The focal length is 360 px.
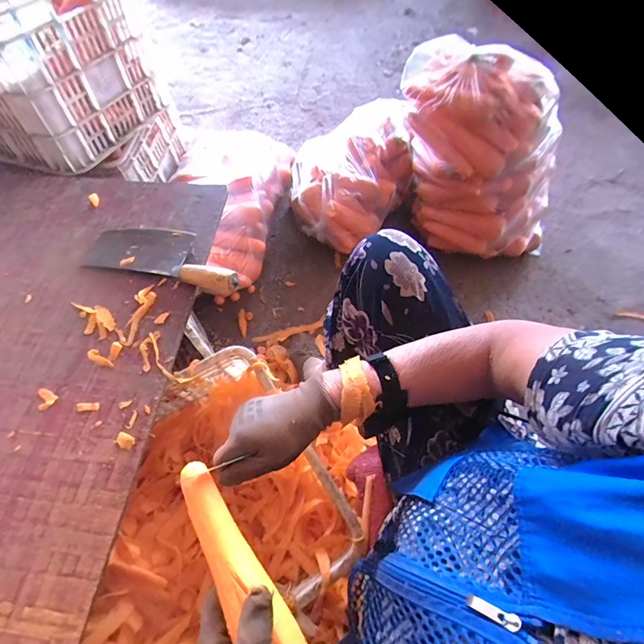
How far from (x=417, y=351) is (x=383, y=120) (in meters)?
0.761

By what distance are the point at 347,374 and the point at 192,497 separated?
0.189m

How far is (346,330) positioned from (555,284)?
0.695 m

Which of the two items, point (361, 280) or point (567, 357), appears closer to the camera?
point (567, 357)

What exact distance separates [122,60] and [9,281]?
0.487m

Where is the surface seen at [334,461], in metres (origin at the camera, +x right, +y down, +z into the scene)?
(0.026, 0.292, 0.754)

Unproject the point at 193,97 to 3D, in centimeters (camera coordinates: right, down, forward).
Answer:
(-46.6, -81.6, 131.0)

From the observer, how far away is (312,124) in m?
1.224

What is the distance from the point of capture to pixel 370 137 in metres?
0.909

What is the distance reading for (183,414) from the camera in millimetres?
644

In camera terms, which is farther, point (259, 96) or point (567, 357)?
point (259, 96)

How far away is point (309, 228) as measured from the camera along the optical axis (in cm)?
95.1

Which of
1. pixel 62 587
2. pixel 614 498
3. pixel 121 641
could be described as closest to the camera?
pixel 614 498

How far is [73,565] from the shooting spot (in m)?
0.392

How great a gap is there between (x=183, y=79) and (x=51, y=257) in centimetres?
112.4

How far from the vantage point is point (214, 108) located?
50.32 inches

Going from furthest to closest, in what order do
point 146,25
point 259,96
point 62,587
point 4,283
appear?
1. point 146,25
2. point 259,96
3. point 4,283
4. point 62,587

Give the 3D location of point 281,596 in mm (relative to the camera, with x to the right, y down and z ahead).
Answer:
(-35, 234, 308)

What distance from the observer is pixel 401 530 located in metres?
0.332

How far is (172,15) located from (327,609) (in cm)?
215.0

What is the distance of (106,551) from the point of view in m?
0.398

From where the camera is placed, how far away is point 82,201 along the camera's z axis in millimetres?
633

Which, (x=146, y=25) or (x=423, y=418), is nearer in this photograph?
(x=423, y=418)
